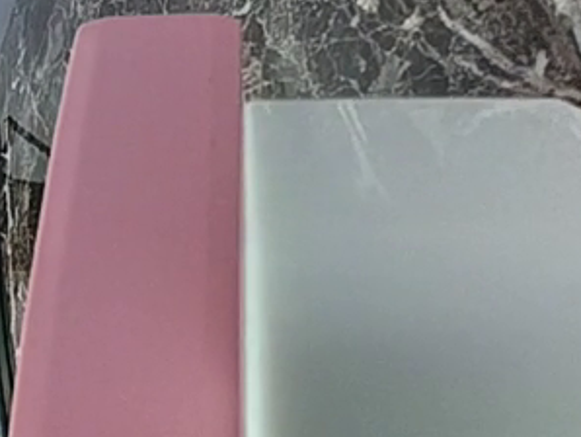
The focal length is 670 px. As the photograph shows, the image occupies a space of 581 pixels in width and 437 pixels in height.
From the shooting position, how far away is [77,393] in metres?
0.078

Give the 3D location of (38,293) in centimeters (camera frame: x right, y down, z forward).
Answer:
(-3.4, 1.0, 8.6)

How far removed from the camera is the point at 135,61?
0.110 m

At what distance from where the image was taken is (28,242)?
0.416 meters

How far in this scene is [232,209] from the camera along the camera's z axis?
0.095 metres

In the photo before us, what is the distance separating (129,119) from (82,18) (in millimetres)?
318

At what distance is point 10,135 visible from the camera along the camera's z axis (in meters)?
0.512

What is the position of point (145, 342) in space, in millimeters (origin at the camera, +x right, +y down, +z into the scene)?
(-18, 16, 83)

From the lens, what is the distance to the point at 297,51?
0.189m

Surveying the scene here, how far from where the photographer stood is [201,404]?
0.079m

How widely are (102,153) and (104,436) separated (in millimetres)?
43

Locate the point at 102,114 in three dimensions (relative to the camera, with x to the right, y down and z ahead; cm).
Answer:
(-3.0, -1.7, 10.3)

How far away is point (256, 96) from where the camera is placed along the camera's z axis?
205mm

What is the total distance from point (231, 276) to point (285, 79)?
0.372ft

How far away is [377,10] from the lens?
0.162 meters
